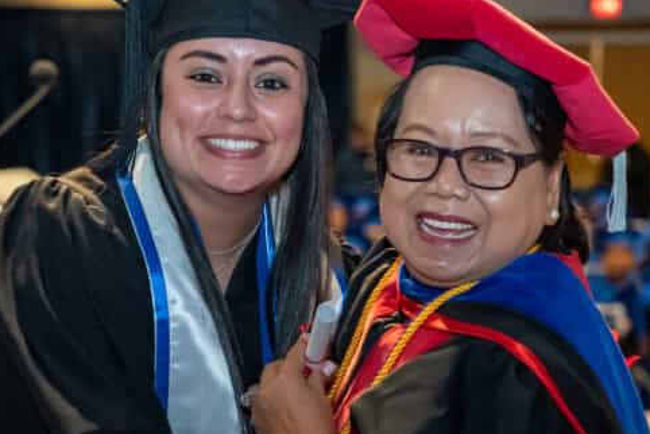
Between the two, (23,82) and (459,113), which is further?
(23,82)

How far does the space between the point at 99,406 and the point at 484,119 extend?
1.81 ft

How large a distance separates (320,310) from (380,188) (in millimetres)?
169

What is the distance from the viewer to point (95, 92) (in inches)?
543

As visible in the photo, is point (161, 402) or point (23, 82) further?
point (23, 82)

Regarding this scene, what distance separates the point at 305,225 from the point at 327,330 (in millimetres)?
318

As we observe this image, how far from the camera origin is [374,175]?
5.77 feet

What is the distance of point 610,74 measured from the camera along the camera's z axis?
13.7 meters

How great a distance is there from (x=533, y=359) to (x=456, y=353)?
84 mm

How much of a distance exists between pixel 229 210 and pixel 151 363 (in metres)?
0.26

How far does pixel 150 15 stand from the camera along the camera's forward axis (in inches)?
73.4

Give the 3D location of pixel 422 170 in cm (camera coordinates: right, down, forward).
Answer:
(11, -5, 159)

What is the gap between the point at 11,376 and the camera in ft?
5.18

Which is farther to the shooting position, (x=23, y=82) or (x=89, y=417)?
(x=23, y=82)

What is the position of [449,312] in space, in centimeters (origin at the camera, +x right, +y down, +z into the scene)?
(14, 11, 155)

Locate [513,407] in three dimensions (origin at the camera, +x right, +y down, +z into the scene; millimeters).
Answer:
(196, 199, 1422)

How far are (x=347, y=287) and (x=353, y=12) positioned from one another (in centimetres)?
39

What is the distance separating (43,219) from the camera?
166 centimetres

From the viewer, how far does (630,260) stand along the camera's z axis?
726cm

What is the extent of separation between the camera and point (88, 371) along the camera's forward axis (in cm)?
159

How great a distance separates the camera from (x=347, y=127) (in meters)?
13.4
